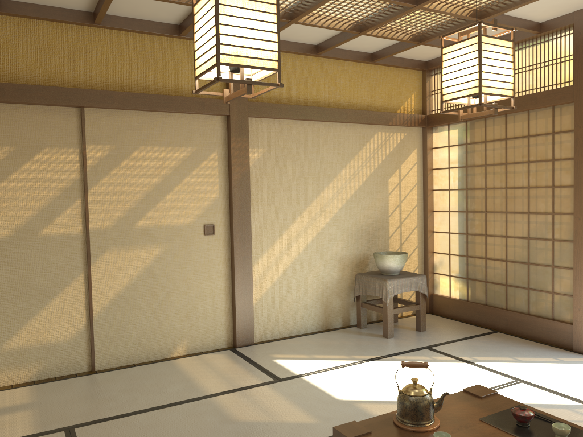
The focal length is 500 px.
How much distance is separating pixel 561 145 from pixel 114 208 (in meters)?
4.05

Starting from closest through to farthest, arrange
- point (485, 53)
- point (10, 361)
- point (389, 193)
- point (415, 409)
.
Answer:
point (485, 53)
point (415, 409)
point (10, 361)
point (389, 193)

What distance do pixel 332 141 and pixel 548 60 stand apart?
218 centimetres

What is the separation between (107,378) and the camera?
4.10 meters

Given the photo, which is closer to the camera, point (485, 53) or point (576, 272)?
point (485, 53)

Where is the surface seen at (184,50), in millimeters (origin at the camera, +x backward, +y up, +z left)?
(-4599, 1532, 978)

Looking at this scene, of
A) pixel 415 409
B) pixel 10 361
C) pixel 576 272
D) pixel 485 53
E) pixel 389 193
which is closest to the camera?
pixel 485 53

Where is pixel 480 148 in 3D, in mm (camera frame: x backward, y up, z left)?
(-5422, 755, -2033)

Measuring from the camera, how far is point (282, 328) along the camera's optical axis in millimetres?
5182

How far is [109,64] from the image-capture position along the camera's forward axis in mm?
4283

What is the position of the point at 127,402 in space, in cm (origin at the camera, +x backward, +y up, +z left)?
(-361, -131, 117)

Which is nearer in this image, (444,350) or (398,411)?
(398,411)

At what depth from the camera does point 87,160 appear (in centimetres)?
423

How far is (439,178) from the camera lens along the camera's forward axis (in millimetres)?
5962

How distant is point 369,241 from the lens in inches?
224

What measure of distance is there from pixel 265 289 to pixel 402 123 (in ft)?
8.11

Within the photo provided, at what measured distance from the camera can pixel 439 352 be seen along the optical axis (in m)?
4.56

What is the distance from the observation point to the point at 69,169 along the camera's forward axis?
4.19 m

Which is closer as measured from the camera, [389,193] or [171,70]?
[171,70]

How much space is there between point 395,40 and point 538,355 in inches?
129

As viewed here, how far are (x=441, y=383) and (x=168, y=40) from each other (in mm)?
3688

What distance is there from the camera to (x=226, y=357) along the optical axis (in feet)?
15.0

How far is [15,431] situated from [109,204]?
1.86m
